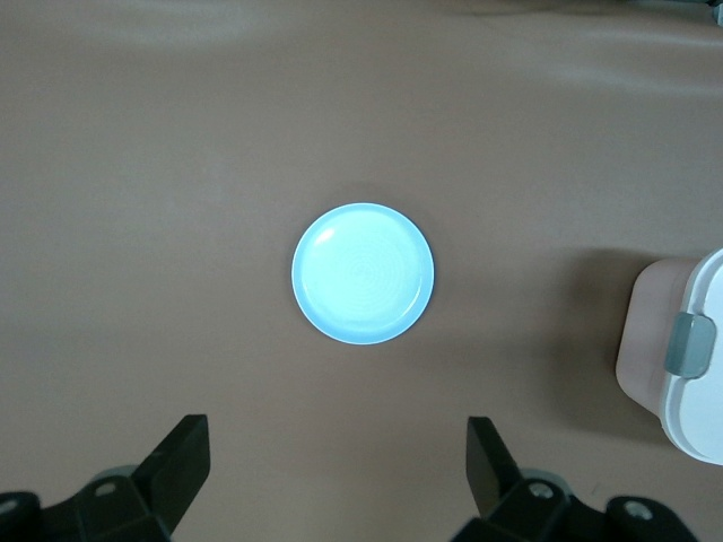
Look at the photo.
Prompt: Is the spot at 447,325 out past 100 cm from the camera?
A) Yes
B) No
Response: B

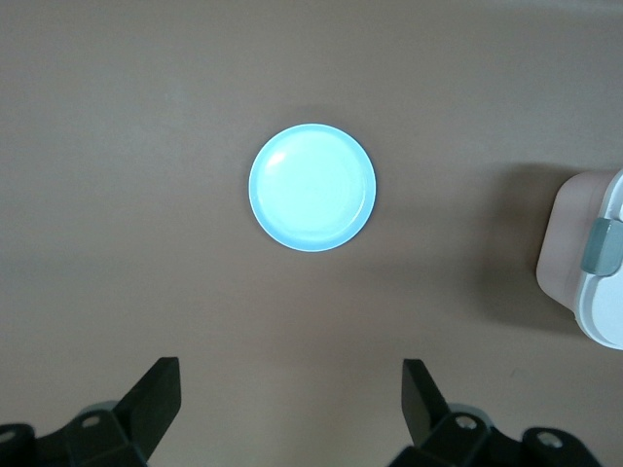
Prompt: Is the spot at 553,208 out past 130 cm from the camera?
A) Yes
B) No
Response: B

